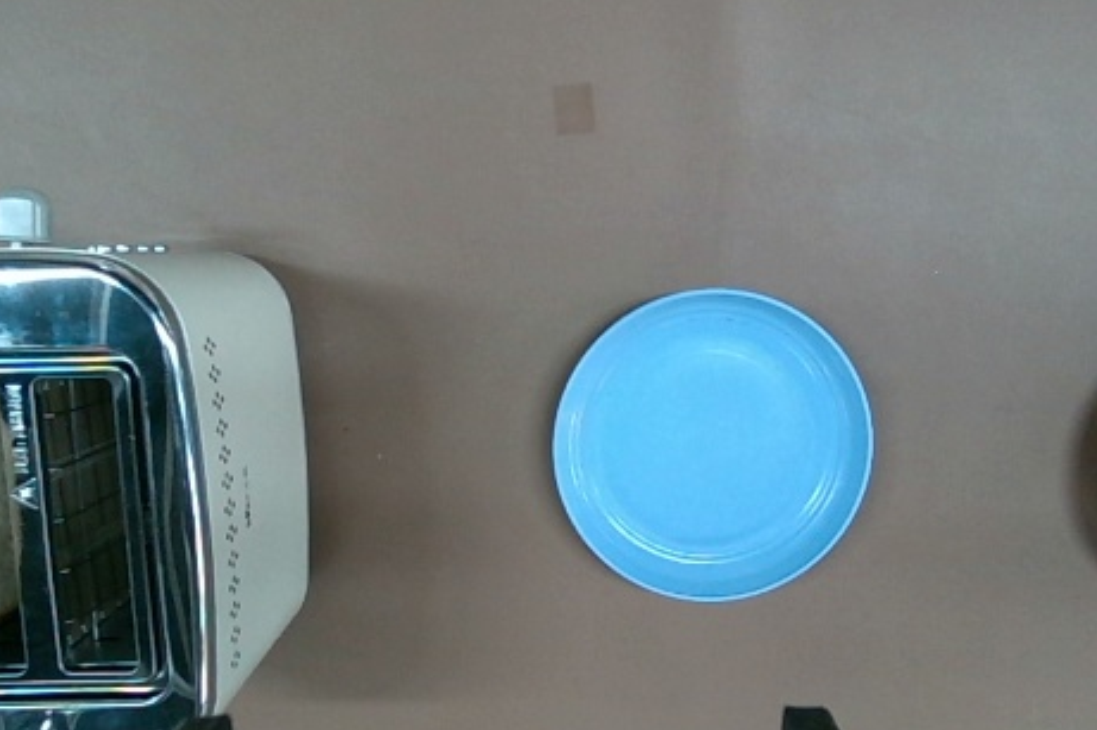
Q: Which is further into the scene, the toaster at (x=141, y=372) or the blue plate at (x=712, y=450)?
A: The blue plate.
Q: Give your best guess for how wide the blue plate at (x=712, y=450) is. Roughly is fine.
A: 20 centimetres.
